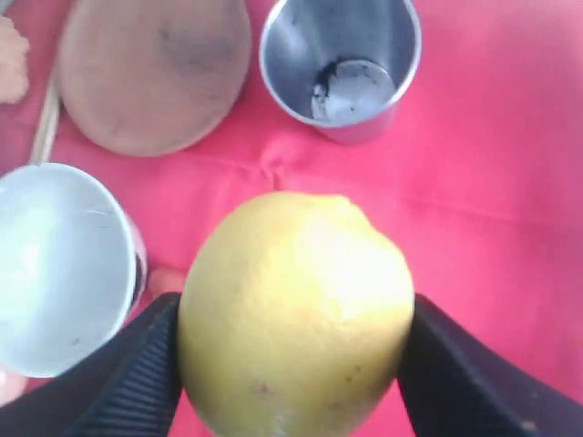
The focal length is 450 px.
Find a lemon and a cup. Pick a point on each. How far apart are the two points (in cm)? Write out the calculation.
Lemon: at (296, 309), depth ≈ 8.8 cm
Cup: at (339, 59), depth ≈ 29.3 cm
Offset in the image plane ≈ 11.7 cm
Depth offset = 29.3 − 8.8 = 20.5 cm
Straight-line distance = √(offset in the image plane² + depth offset²) = √(11.7² + 20.5²) = 23.6 cm
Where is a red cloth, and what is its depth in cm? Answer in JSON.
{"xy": [470, 181], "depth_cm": 26.8}
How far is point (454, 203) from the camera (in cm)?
26.9
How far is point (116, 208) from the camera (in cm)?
26.6
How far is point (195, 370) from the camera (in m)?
0.095
